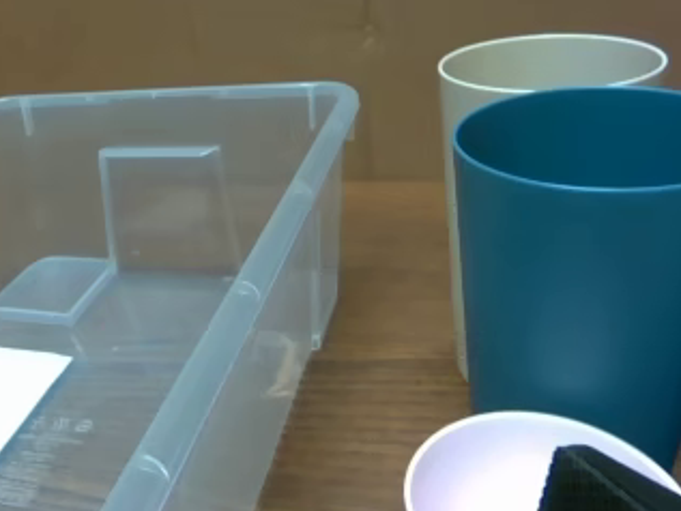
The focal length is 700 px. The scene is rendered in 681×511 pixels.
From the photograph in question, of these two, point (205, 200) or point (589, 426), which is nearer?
point (589, 426)

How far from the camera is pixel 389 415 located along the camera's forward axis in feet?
1.251

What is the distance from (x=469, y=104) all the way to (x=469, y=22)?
263 millimetres

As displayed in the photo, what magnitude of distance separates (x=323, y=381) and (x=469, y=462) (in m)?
0.134

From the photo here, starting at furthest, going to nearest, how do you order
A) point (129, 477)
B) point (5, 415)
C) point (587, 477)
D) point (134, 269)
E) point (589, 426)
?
point (134, 269) → point (5, 415) → point (589, 426) → point (129, 477) → point (587, 477)

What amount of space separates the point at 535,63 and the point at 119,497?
1.146ft

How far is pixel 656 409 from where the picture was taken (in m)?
0.302

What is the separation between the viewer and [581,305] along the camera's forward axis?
0.899 ft

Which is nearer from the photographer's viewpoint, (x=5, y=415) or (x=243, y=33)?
(x=5, y=415)

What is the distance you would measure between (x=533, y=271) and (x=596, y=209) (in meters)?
0.034

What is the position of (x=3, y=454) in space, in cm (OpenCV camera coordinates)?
(-17.9, 10.7, 34.9)

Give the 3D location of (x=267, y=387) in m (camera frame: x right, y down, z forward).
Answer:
(-0.034, 0.061, 0.322)

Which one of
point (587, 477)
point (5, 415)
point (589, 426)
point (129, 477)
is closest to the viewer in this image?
point (587, 477)

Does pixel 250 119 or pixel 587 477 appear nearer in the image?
pixel 587 477

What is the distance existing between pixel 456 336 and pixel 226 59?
34.6 cm

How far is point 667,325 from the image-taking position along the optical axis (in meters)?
0.280

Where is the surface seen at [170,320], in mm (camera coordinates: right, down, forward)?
(-113, 44, 454)

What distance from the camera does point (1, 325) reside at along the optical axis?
1.501ft

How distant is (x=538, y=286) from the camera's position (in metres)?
0.276

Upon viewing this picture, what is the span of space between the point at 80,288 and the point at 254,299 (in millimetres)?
274

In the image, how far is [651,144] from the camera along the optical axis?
33.6 cm

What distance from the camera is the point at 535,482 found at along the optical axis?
29.7cm

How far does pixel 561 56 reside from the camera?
42.5cm
